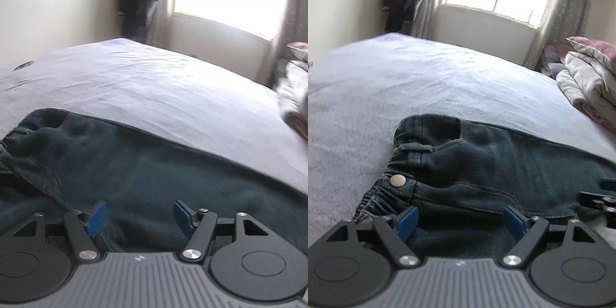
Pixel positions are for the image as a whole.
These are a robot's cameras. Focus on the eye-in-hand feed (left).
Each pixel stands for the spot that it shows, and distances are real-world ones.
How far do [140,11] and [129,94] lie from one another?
1.89m

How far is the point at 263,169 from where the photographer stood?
32.0cm

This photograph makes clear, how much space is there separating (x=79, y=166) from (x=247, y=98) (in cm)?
73.7

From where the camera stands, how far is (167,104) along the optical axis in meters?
0.46

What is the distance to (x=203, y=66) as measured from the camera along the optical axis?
101.2cm

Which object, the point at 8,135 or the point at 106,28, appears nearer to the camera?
the point at 8,135

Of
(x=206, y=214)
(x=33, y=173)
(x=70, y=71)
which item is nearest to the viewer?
(x=206, y=214)

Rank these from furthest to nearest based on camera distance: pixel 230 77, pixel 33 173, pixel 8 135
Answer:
1. pixel 230 77
2. pixel 8 135
3. pixel 33 173

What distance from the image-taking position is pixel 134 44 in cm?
125.5

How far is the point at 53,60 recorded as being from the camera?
2.354ft

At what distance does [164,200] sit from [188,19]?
93.29 inches

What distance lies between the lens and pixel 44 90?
435mm

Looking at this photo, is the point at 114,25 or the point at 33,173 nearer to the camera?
the point at 33,173

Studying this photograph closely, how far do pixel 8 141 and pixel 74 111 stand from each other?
17.4 cm

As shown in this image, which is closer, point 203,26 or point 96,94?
point 96,94

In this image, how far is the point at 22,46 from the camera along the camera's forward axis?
102.4cm

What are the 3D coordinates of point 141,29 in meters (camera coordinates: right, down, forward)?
(-0.117, -1.592, 1.832)

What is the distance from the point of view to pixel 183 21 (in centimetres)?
178.0

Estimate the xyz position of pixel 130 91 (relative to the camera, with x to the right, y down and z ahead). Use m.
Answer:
(-0.066, -0.183, 0.484)

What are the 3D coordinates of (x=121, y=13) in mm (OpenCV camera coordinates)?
(-364, -1800, 1686)

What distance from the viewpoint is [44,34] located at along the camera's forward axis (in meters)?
1.14

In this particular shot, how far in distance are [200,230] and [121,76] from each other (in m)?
0.61

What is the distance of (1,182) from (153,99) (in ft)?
1.32
